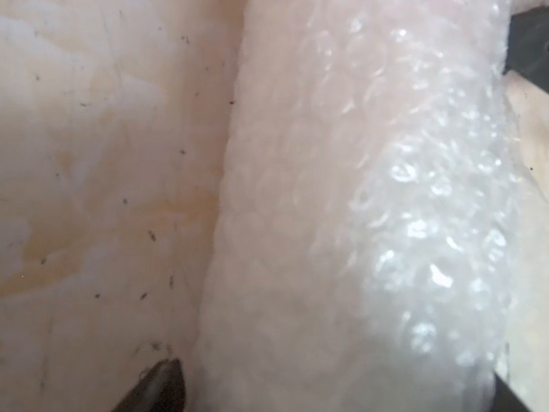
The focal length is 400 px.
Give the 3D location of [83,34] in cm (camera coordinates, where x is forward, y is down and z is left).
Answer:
(10.9, -4.4, 5.1)

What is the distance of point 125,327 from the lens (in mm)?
116

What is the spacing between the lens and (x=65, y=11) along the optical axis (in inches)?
4.19

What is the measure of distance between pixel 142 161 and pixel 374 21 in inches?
2.89

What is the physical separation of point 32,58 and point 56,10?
0.014 metres

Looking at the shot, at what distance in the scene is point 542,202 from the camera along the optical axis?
0.727ft

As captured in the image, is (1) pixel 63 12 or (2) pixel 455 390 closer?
(2) pixel 455 390

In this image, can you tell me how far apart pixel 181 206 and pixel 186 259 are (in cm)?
1.4

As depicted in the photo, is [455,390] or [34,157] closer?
[455,390]

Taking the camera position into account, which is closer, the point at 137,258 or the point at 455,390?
the point at 455,390

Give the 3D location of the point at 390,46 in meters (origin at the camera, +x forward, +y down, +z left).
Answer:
(0.075, -0.030, -0.023)

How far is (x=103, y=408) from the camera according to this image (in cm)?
11.3

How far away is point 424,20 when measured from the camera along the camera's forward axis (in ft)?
0.252

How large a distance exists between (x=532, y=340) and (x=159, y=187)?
0.676ft

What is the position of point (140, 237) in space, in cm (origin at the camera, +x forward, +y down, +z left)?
(11.7, 0.7, 3.6)

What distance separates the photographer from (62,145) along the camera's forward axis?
10.7 centimetres

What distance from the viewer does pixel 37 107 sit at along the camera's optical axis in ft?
0.343

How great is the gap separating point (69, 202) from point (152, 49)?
0.045 metres

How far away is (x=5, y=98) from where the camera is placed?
101 millimetres

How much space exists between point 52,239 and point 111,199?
16 millimetres

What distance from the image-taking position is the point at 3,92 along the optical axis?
0.101 meters
